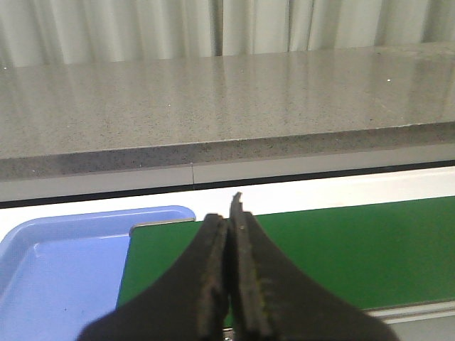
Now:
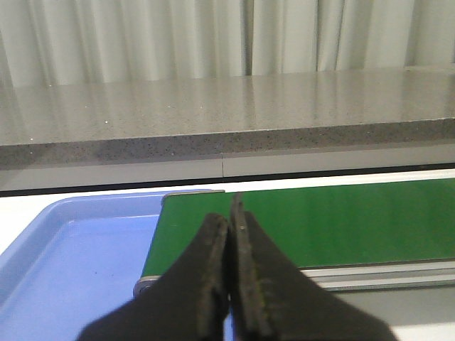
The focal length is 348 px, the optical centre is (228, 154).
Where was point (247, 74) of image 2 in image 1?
[218, 54]
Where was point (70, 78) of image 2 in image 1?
[26, 60]
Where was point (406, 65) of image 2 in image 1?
[376, 44]
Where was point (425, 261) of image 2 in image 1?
[384, 307]
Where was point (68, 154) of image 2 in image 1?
[29, 169]
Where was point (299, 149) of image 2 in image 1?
[269, 156]
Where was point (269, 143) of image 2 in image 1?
[239, 151]
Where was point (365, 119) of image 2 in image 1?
[334, 125]
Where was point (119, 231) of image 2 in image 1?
[88, 256]
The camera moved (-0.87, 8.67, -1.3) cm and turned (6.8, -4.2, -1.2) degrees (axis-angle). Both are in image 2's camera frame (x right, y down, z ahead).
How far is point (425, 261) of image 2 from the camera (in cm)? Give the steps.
In image 1: (384, 307)
Lens distortion: small
Without the rotation = (384, 307) rotated by (-6.8, 4.2, 1.2) degrees = (423, 370)
Disparity in y = 370 - 261 = 109 px
Pixels from centre = 370 - 154 = 216 px
Depth = (focal length · move down - pixels from centre · move ahead) / disparity = (348 · 8.67 - 216 · (-1.3)) / 109 = (3017.16 - (-280.8)) / 109 = 3297.96 / 109 = 30.3 cm
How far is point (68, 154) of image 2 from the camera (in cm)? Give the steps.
In image 1: (29, 169)
Lens distortion: small
Without the rotation = (29, 169) rotated by (-6.8, 4.2, 1.2) degrees = (59, 206)
Disparity in y = 206 - 154 = 52 px
Pixels from centre = 206 - 154 = 52 px
Depth = (focal length · move down - pixels from centre · move ahead) / disparity = (348 · 8.67 - 52 · (-1.3)) / 52 = (3017.16 - (-67.6)) / 52 = 3084.76 / 52 = 59.3 cm
